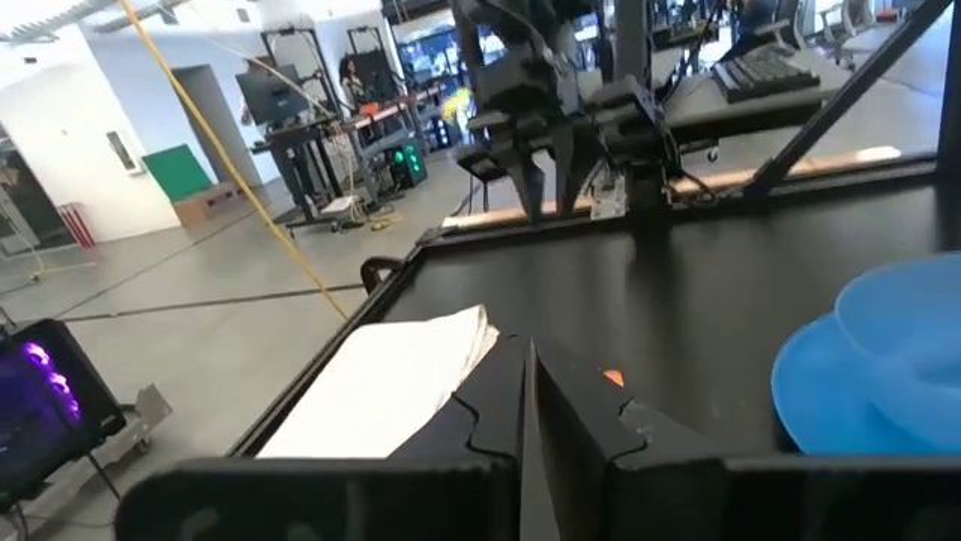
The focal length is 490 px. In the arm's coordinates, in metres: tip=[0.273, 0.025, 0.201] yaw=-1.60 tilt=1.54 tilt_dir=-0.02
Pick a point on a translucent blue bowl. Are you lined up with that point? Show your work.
Translucent blue bowl: pixel (898, 305)
Where the gripper would land if it went straight down: below the picture
Offset right in the picture ~ 0.252 m
Offset up in the picture ~ 0.214 m
Picture right, in the arm's axes = (cos(yaw), sin(yaw)) = (cos(-1.60), sin(-1.60)) = (-0.029, -1.000)
Picture up, in the arm's axes = (-sin(yaw), cos(yaw)) = (1.000, -0.029)
Move = offset right * picture right + offset up * picture up = 0.252 * (-0.029, -1.000) + 0.214 * (1.000, -0.029) = (0.207, -0.258) m
Target = tip + move = (0.273, 0.025) + (0.207, -0.258) = (0.480, -0.233) m
Distance to move = sqrt(0.207**2 + (-0.258)**2) = 0.331 m
Lined up (within 0.02 m)? 0.331 >= 0.02, so no
